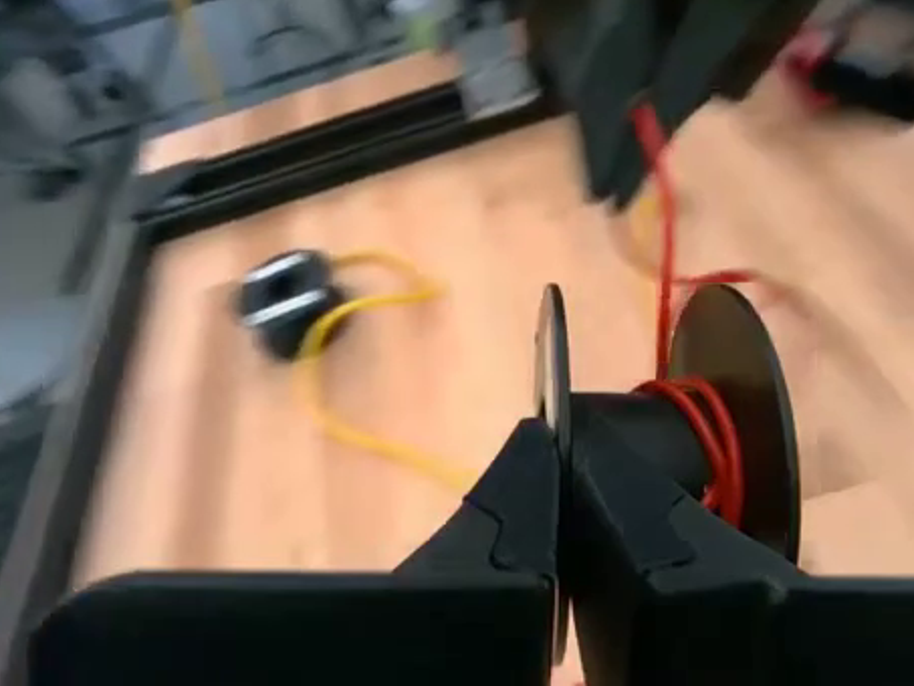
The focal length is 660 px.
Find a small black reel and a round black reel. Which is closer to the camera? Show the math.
Small black reel: at (289, 293), depth ≈ 41.0 cm
Round black reel: at (711, 335), depth ≈ 13.3 cm
Compare the depths: 13.3 < 41.0
Answer: round black reel
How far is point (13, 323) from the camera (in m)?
1.75
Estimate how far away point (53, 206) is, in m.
2.15
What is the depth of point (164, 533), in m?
0.36
